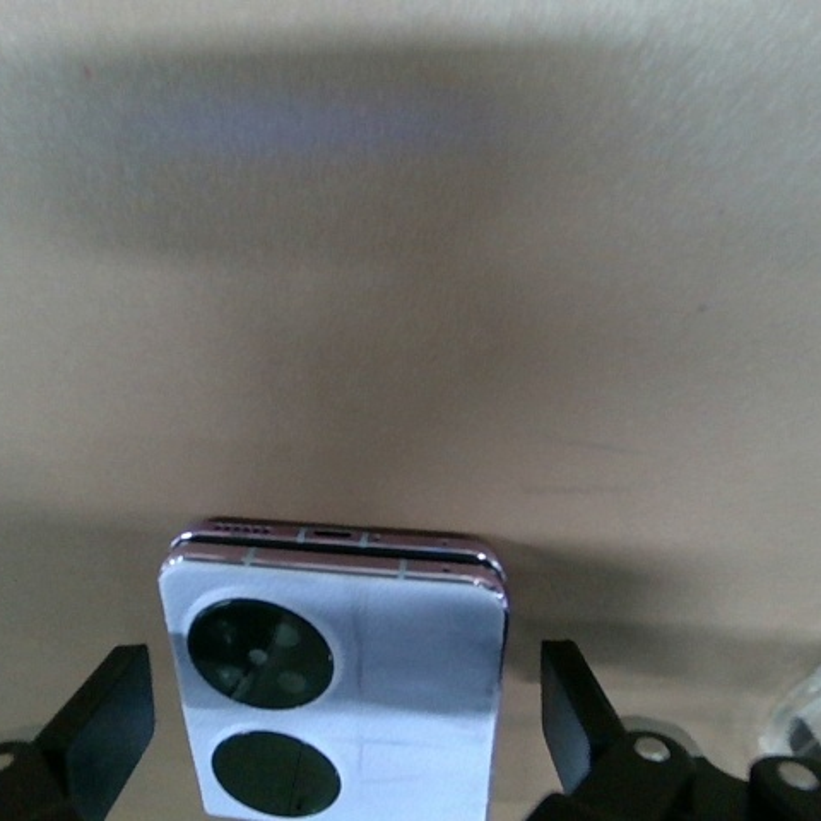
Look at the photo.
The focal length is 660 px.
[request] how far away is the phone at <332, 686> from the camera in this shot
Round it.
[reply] 15 cm
